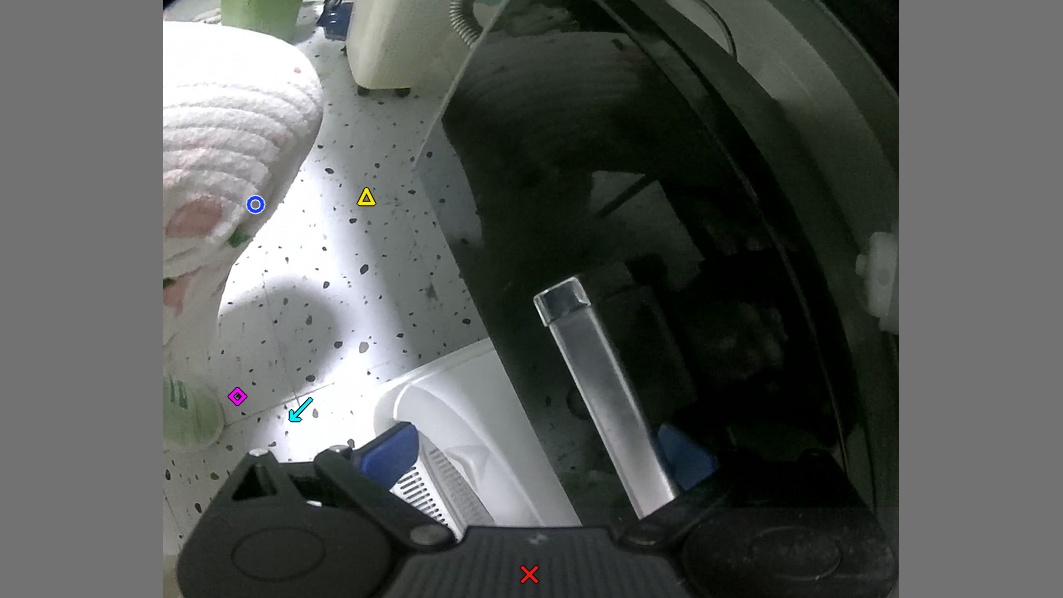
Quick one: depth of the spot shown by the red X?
The depth is 4.4 centimetres.

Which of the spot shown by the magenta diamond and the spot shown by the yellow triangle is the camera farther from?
The spot shown by the yellow triangle is the more distant one.

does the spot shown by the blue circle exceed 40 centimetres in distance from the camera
Nope.

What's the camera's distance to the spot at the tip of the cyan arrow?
I'd say 37.4 centimetres.

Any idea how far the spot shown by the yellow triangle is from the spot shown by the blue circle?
It comes to 41.4 centimetres.

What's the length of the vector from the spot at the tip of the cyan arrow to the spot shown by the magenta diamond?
It's about 8.1 centimetres.

